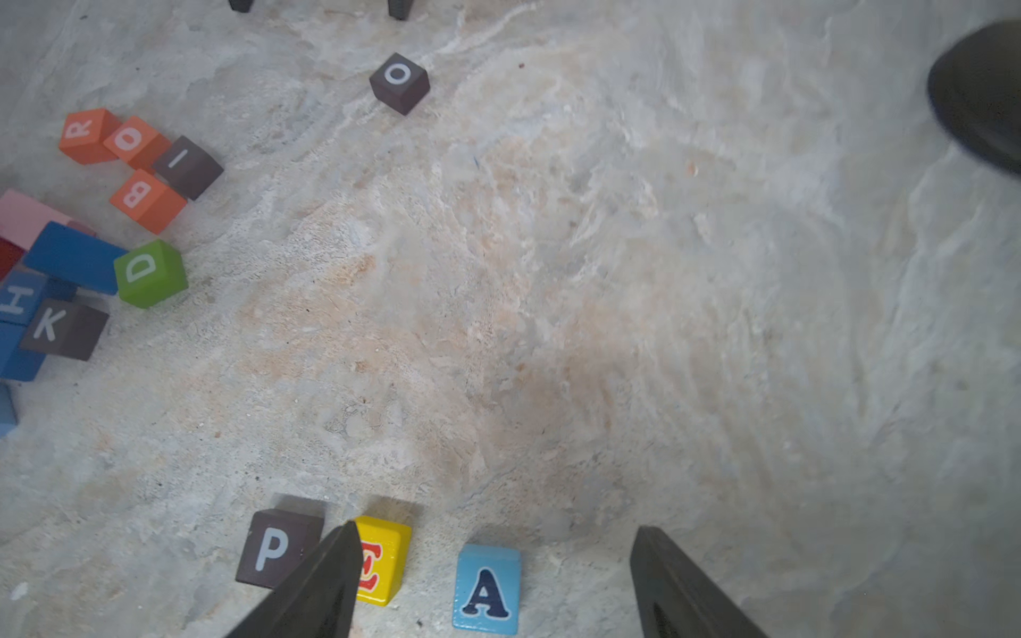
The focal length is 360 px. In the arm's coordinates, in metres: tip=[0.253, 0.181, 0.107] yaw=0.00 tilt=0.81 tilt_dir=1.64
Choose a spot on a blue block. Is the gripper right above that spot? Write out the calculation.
Blue block: at (487, 590)
Spot straight below the gripper: (511, 510)
Offset right in the picture ~ -0.010 m
Offset up in the picture ~ -0.029 m
Picture right, in the arm's axes = (cos(yaw), sin(yaw)) = (cos(0.00), sin(0.00)) = (1.000, 0.000)
Picture up, in the arm's axes = (-sin(yaw), cos(yaw)) = (0.000, 1.000)
Move = offset right * picture right + offset up * picture up = -0.010 * (1.000, 0.000) + (-0.029) * (0.000, 1.000) = (-0.010, -0.029) m
Target = tip + move = (0.253, 0.181) + (-0.010, -0.029) = (0.243, 0.152) m
Length of the move = sqrt((-0.010)**2 + (-0.029)**2) = 0.031 m
Lined up (within 0.02 m)? 0.031 >= 0.02, so no
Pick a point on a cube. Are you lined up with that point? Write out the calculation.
Cube: at (384, 537)
Spot straight below the gripper: (511, 510)
Offset right in the picture ~ -0.059 m
Offset up in the picture ~ -0.010 m
Picture right, in the arm's axes = (cos(yaw), sin(yaw)) = (cos(0.00), sin(0.00)) = (1.000, 0.000)
Picture up, in the arm's axes = (-sin(yaw), cos(yaw)) = (0.000, 1.000)
Move = offset right * picture right + offset up * picture up = -0.059 * (1.000, 0.000) + (-0.010) * (0.000, 1.000) = (-0.059, -0.010) m
Target = tip + move = (0.253, 0.181) + (-0.059, -0.010) = (0.194, 0.171) m
Length of the move = sqrt((-0.059)**2 + (-0.010)**2) = 0.060 m
Lined up (within 0.02 m)? 0.060 >= 0.02, so no
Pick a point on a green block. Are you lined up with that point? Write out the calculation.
Green block: at (150, 269)
Spot straight below the gripper: (511, 510)
Offset right in the picture ~ -0.225 m
Offset up in the picture ~ 0.129 m
Picture right, in the arm's axes = (cos(yaw), sin(yaw)) = (cos(0.00), sin(0.00)) = (1.000, 0.000)
Picture up, in the arm's axes = (-sin(yaw), cos(yaw)) = (0.000, 1.000)
Move = offset right * picture right + offset up * picture up = -0.225 * (1.000, 0.000) + 0.129 * (0.000, 1.000) = (-0.225, 0.129) m
Target = tip + move = (0.253, 0.181) + (-0.225, 0.129) = (0.028, 0.310) m
Length of the move = sqrt((-0.225)**2 + 0.129**2) = 0.259 m
Lined up (within 0.02 m)? 0.259 >= 0.02, so no
